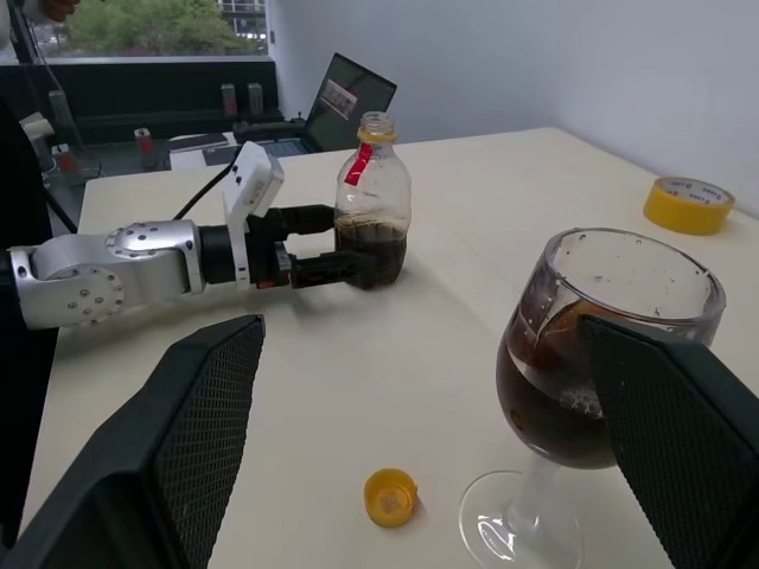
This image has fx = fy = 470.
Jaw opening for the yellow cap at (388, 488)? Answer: 0.030 m
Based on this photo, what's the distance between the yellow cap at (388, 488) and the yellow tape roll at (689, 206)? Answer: 0.521 m
